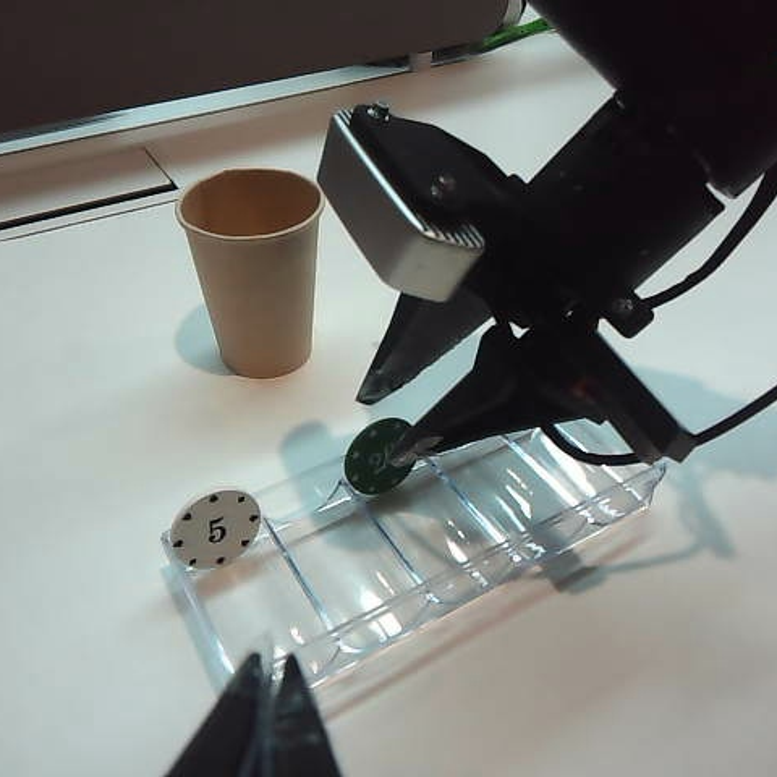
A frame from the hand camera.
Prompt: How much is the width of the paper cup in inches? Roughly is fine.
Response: 2 inches.

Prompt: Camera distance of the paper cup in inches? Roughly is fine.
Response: 14 inches.

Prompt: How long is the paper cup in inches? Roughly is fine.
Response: 4 inches.

